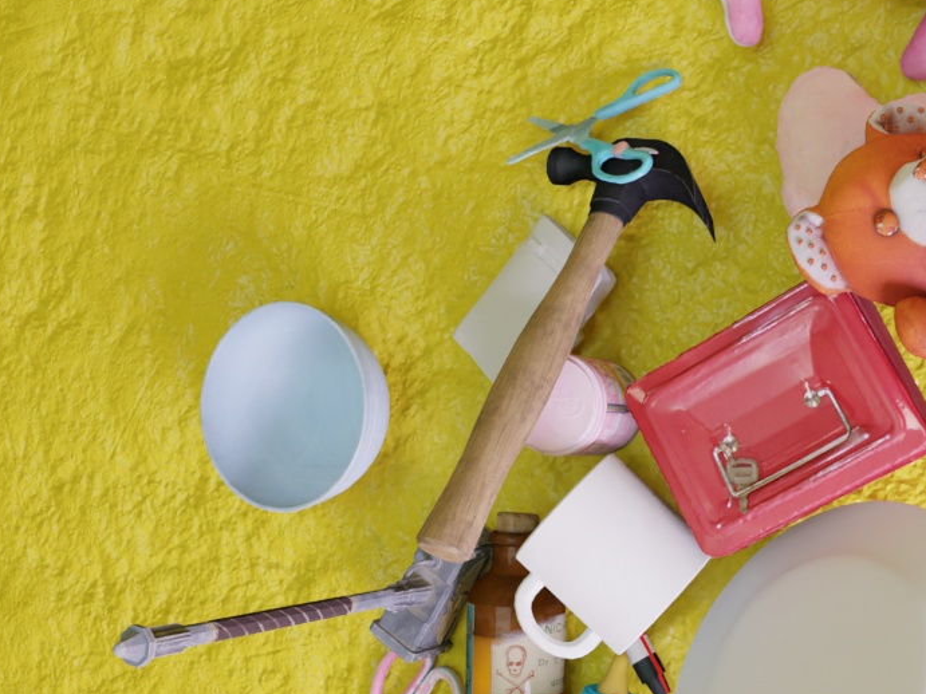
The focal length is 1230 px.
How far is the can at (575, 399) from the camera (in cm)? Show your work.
Edges: (530, 430), (637, 430)
Physical size parallel to the image plane ≈ 7.1 cm
Size in the image = 637 − 530 = 107 px
Depth = focal length × physical size ÷ size in the image = 1230 × 7.1 ÷ 107 = 81.6 cm
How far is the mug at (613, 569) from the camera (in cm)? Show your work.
Edges: (665, 505), (533, 643)
Physical size parallel to the image plane ≈ 12.1 cm
Size in the image = √((665 − 533)² + (643 − 505)²) = 191 px
Depth = focal length × physical size ÷ size in the image = 1230 × 12.1 ÷ 191 = 77.9 cm
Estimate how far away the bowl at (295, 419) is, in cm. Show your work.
Edges: (289, 301), (289, 512)
Physical size parallel to the image plane ≈ 15.7 cm
Size in the image = 512 − 301 = 211 px
Depth = focal length × physical size ÷ size in the image = 1230 × 15.7 ÷ 211 = 91.5 cm
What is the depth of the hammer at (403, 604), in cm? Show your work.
Edges: (114, 654), (492, 553)
Physical size parallel to the image plane ≈ 23.8 cm
Size in the image = √((492 − 114)² + (654 − 553)²) = 391 px
Depth = focal length × physical size ÷ size in the image = 1230 × 23.8 ÷ 391 = 74.9 cm
